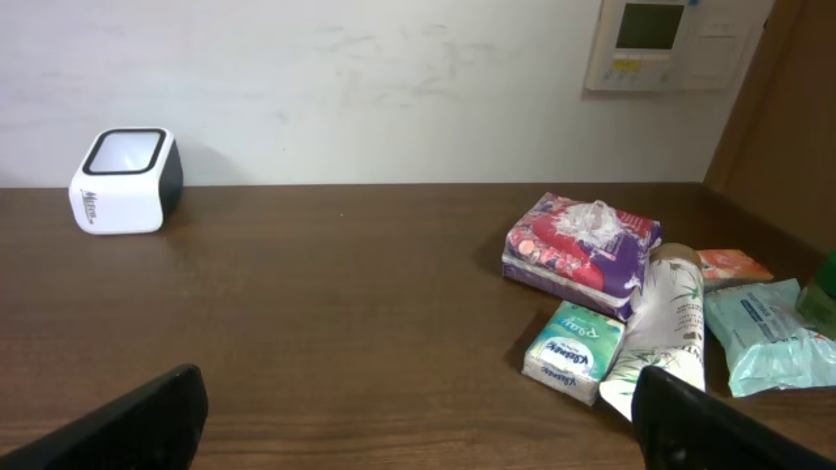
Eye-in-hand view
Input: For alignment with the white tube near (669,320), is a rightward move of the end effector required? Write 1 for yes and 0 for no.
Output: 1
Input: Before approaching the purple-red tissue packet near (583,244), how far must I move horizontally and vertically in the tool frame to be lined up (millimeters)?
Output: Go 150 millimeters right and 96 millimeters down.
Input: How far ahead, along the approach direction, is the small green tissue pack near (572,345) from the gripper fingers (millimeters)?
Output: Still 182 millimeters.
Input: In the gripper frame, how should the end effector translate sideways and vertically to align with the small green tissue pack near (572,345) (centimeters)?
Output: Shift 11.7 centimeters right and 13.6 centimeters down.
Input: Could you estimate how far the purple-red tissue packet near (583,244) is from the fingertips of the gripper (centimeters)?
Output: The gap is 32.3 centimeters.
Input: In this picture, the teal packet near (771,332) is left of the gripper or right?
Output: My answer: right.
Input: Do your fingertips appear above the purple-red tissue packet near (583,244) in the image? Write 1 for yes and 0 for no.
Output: 0.
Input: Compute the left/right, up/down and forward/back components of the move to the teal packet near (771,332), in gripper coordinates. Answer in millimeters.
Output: It's 268 millimeters right, 128 millimeters down and 188 millimeters forward in the gripper's frame.
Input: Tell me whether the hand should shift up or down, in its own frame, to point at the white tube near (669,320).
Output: In the gripper frame, the vertical direction toward the white tube near (669,320) is down.
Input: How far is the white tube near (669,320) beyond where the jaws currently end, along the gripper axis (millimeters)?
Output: 205 millimeters or so.
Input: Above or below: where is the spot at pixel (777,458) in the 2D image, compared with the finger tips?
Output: In the 2D image, the spot at pixel (777,458) is below the finger tips.
